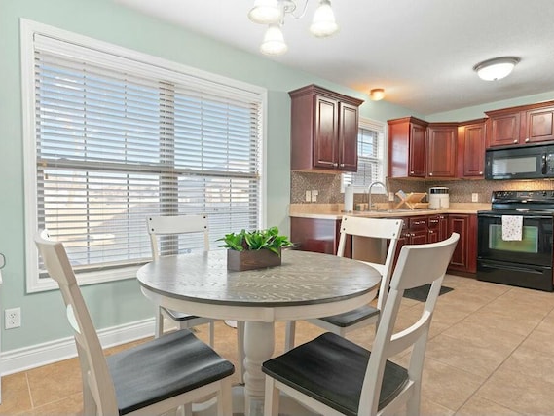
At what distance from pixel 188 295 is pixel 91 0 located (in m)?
2.33

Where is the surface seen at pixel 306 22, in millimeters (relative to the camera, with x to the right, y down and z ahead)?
(235, -1491, 2669)

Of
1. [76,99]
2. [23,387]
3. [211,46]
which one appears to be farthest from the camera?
[211,46]

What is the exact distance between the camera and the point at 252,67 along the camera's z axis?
3238 millimetres

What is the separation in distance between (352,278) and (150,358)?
0.82 meters

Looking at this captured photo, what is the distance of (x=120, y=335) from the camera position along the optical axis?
8.07ft

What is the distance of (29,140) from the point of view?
208 centimetres

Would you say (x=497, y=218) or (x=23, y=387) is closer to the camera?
(x=23, y=387)

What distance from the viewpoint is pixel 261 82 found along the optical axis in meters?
3.32

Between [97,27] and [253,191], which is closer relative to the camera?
[97,27]

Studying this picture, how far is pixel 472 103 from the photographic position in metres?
4.88

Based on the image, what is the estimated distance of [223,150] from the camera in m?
3.08

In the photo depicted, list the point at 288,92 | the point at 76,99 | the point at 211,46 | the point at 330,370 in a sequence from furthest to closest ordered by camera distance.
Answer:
the point at 288,92
the point at 211,46
the point at 76,99
the point at 330,370

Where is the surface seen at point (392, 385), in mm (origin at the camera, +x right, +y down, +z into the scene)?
(375, 573, 1072)

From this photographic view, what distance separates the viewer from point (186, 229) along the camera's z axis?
2.16 meters

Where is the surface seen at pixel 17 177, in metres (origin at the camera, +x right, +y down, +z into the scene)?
(-1.60, -0.19, 2.05)

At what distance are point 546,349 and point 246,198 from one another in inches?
104

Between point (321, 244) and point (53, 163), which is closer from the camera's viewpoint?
point (53, 163)

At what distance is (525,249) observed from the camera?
13.1 ft

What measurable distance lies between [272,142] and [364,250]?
4.76 feet

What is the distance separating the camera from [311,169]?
3470mm

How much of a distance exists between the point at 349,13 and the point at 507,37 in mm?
1500

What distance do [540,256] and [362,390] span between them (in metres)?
4.08
